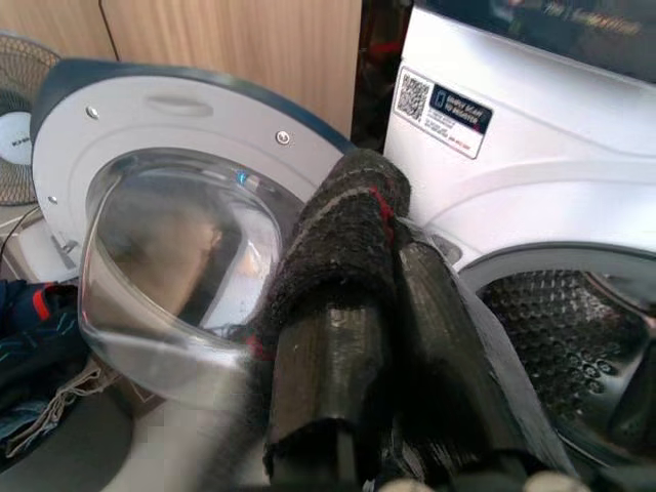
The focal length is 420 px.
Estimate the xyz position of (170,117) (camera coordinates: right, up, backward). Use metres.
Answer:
(-0.138, 0.109, -0.364)

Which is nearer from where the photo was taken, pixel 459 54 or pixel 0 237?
pixel 459 54

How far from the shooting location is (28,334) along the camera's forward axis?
57.2 centimetres

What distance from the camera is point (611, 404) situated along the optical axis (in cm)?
61.9

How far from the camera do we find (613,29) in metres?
0.23

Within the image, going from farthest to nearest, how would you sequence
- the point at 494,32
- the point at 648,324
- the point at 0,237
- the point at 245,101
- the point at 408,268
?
the point at 0,237 → the point at 648,324 → the point at 245,101 → the point at 494,32 → the point at 408,268

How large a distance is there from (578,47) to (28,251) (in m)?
1.24

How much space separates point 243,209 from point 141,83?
5.35 inches

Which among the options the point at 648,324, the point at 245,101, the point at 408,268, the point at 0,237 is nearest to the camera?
the point at 408,268

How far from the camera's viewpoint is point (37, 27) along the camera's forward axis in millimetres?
1009

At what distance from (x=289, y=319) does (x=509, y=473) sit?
39 mm

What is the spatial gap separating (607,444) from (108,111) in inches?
29.29

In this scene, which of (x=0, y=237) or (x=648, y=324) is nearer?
(x=648, y=324)

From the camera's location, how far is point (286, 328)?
2.37 inches

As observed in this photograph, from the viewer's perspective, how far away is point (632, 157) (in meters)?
0.24

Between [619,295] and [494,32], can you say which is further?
[619,295]

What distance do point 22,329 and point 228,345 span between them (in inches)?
14.20

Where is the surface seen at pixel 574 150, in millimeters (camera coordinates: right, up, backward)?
(157, 58, -264)

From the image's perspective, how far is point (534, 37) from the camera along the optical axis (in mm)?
258

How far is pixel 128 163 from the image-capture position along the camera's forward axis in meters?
0.41

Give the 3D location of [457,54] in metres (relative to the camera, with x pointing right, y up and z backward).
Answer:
(0.095, 0.137, -0.304)

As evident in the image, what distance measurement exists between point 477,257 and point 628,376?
1.563ft

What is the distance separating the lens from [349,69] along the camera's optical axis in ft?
1.92
